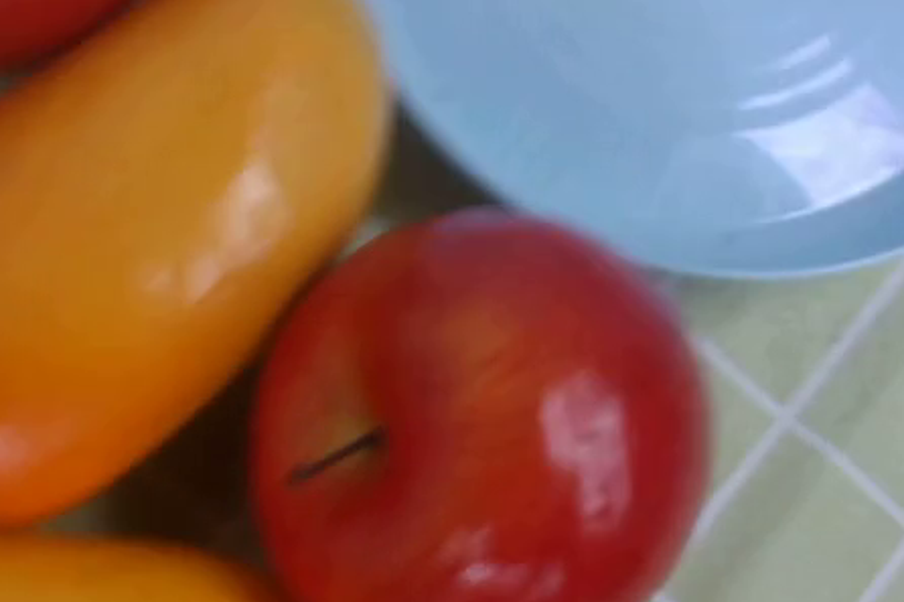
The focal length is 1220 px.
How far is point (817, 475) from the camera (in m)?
0.274
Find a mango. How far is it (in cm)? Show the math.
Pixel: (96, 254)
Endpoints: (3, 97), (245, 359)
Apparent size = √((245 - 3)² + (359 - 97)²) = 357 px
Actual size ≈ 6.4 cm
Depth = focal length × actual size / apparent size = 1220 × 6.4 / 357 = 21.9 cm
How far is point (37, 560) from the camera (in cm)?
21.8
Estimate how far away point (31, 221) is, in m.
0.207
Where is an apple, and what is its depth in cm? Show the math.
Pixel: (483, 414)
Endpoints: (252, 442), (710, 442)
Apparent size = 710 - 252 = 458 px
Actual size ≈ 8.0 cm
Depth = focal length × actual size / apparent size = 1220 × 8.0 / 458 = 21.3 cm
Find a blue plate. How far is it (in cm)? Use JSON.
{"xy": [718, 126], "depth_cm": 26.6}
